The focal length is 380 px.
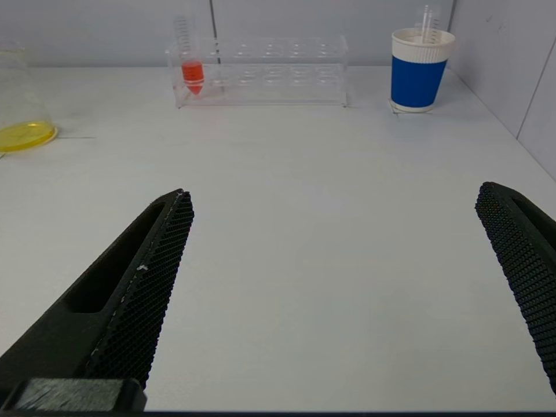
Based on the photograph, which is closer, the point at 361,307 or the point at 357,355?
the point at 357,355

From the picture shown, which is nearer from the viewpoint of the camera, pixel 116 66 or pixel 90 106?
pixel 90 106

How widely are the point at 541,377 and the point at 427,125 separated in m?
0.33

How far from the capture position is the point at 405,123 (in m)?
0.47

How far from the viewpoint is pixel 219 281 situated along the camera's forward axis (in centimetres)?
28.3

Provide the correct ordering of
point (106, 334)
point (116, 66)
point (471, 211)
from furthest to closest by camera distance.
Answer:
1. point (116, 66)
2. point (471, 211)
3. point (106, 334)

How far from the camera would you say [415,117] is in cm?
48.3

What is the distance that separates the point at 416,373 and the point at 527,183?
254 millimetres

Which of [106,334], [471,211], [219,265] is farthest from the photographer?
[471,211]

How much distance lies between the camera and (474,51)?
0.54 meters

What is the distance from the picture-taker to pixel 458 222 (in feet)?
1.05

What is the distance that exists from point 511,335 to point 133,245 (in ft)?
0.79

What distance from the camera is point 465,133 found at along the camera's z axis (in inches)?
17.50

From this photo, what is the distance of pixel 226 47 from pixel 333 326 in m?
0.56

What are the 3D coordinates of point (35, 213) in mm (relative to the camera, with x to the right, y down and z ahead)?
(-221, 5, 360)

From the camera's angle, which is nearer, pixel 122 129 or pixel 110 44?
pixel 122 129

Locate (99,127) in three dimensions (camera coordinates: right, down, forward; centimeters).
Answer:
(-22.5, -10.2, 49.5)

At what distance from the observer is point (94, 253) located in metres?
0.31

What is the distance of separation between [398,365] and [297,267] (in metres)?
0.10

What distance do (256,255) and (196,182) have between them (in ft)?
0.41

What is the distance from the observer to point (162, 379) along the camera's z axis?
0.23 metres

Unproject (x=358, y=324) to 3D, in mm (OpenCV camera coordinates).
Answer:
(53, 77, 246)

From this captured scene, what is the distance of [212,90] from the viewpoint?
540 mm
